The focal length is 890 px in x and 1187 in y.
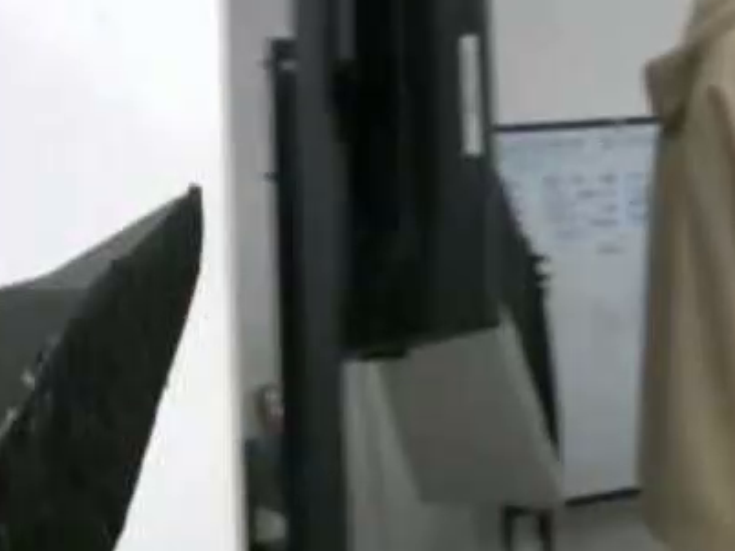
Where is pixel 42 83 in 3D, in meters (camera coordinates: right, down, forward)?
(-0.275, -0.125, 0.799)

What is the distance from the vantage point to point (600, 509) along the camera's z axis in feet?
9.460

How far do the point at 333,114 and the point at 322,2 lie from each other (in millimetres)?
88

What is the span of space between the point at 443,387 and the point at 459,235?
4.160 ft

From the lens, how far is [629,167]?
113.72 inches

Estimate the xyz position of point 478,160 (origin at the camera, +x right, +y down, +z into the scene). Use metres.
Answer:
(0.100, -0.077, 0.784)

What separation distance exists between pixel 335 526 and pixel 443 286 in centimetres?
25.1

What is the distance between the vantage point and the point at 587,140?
9.470ft

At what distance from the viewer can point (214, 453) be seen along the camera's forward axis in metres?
0.796

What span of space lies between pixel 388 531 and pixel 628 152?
3.988 feet

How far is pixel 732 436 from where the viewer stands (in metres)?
1.356

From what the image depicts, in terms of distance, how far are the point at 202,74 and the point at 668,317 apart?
947mm

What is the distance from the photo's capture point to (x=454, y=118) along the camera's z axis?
79.6cm

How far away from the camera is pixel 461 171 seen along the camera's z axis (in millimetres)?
792

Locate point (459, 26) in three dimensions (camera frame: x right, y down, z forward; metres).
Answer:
(0.086, -0.169, 0.800)

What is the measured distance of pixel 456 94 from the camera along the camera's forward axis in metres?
0.795

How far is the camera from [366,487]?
9.259 ft
